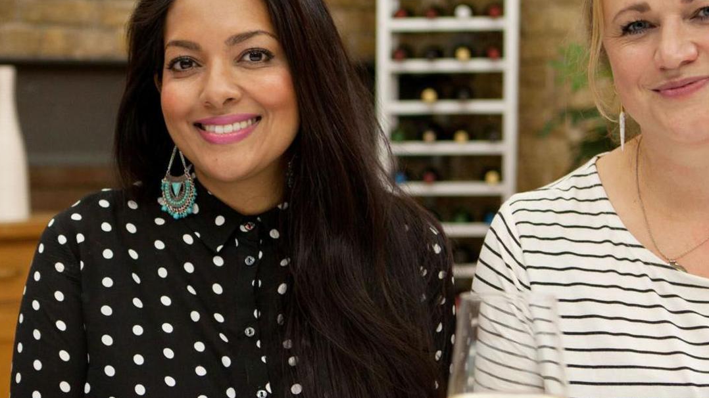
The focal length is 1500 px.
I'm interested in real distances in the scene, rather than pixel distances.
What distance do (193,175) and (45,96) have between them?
12.0 feet

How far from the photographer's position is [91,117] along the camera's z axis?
5815 millimetres

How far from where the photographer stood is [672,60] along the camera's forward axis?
1.96 m

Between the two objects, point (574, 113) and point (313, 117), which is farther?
point (574, 113)

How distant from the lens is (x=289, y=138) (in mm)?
2128

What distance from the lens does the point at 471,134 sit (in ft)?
20.9

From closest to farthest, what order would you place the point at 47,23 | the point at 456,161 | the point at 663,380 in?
the point at 663,380 < the point at 47,23 < the point at 456,161

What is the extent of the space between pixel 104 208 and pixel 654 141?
0.78 m

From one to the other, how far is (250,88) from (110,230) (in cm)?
29

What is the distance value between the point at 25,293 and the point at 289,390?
0.41 metres

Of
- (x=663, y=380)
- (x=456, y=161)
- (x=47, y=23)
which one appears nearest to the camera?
(x=663, y=380)

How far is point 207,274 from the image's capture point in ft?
7.00

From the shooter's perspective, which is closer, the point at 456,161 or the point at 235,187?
the point at 235,187

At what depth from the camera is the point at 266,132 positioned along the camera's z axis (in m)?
2.10

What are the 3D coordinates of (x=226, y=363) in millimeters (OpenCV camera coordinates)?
(-176, 227, 2057)

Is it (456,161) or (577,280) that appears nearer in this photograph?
(577,280)

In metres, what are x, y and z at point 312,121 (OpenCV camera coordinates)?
(-0.06, -0.11, 2.13)

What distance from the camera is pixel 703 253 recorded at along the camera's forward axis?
80.3 inches

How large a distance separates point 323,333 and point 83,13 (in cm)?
396

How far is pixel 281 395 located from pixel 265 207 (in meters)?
0.31

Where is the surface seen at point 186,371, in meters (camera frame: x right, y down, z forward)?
(-0.23, 0.24, 2.04)

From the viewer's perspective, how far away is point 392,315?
2.05 m

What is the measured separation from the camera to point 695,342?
1939 mm
